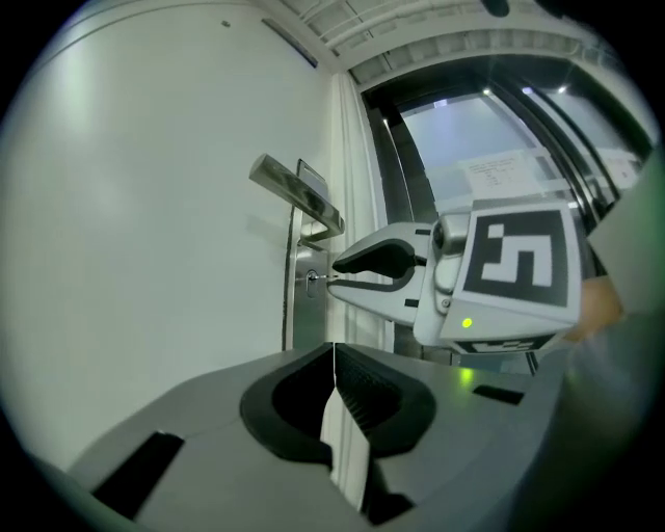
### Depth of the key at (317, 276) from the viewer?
About 21.8 cm.

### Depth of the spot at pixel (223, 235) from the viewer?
About 13.4 cm.

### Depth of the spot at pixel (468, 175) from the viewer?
About 49.3 cm.

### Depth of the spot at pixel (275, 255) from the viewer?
About 18.2 cm.

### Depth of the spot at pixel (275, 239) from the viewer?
About 18.5 cm.

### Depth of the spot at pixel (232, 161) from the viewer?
About 14.1 cm.

